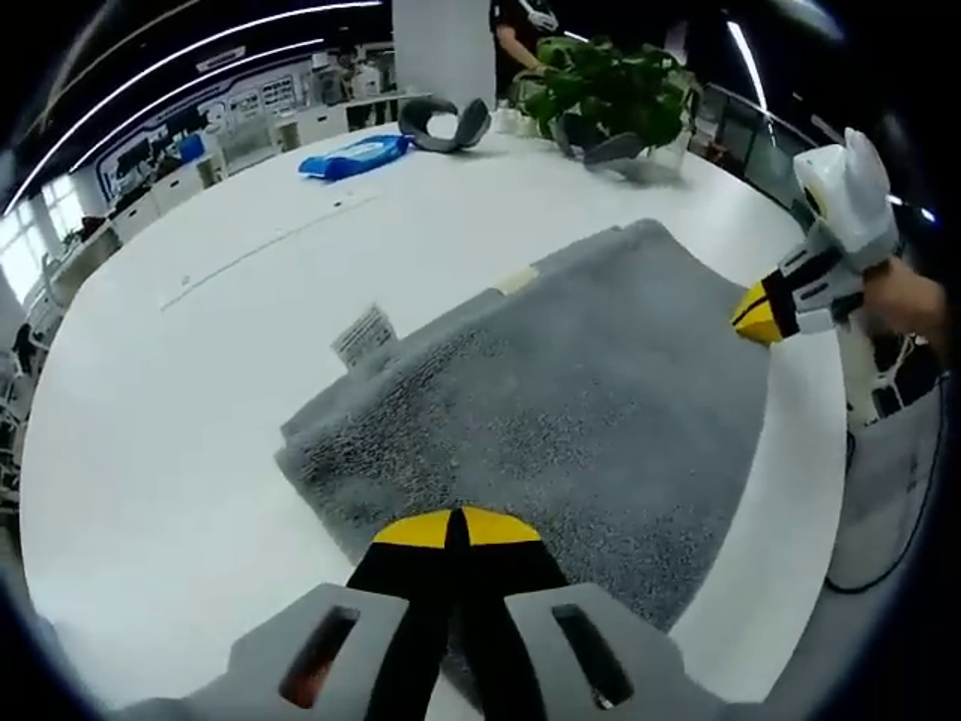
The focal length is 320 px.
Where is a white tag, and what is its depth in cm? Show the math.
Position in the image: (371, 331)
Edges: (339, 358), (388, 318)
Apparent span = √((388 - 339)² + (358 - 318)²) = 63 px
Physical span ≈ 2.9 cm
Depth = focal length × physical span / apparent span = 320 × 2.9 / 63 = 14.7 cm
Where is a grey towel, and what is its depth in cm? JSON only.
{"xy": [586, 404], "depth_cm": 13.8}
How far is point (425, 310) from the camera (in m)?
0.202
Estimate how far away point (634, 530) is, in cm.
10.3
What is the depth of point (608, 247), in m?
0.212
